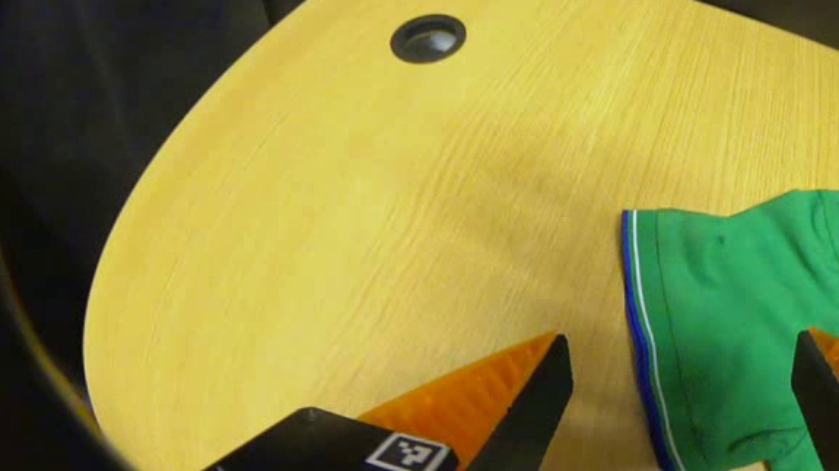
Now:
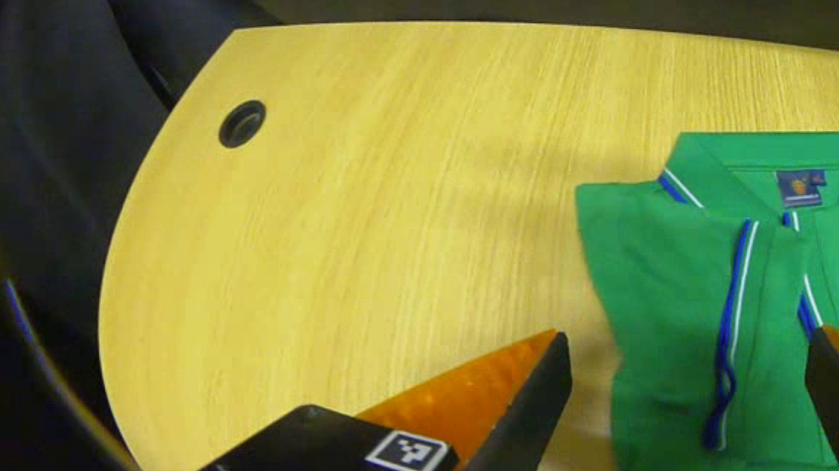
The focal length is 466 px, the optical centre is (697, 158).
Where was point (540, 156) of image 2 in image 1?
[819, 162]
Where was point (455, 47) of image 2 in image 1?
[710, 28]
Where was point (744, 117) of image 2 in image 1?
out of view
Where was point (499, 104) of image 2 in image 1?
[771, 100]
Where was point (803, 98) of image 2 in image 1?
out of view
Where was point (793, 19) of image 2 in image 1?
out of view
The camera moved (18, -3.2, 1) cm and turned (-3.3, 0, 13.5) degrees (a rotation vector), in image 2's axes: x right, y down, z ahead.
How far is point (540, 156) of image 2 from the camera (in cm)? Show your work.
Same point in image 1: (819, 162)
Lens distortion: small
With the camera's turn undone = (819, 162) rotated by (3.3, 0, -13.5) degrees = (814, 107)
Disparity in x = 814 - 540 = 274 px
Pixels from centre = 814 - 697 = 117 px
Depth = (focal length * move right - pixels from centre * move ahead) / disparity = (466 * 18 - 117 * 1) / 274 = (8388 - 117) / 274 = 8271 / 274 = 30.2 cm
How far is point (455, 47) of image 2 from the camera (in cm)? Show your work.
Same point in image 1: (710, 28)
Lens distortion: too large to triangulate
Depth by eye ≈ 33.9 cm
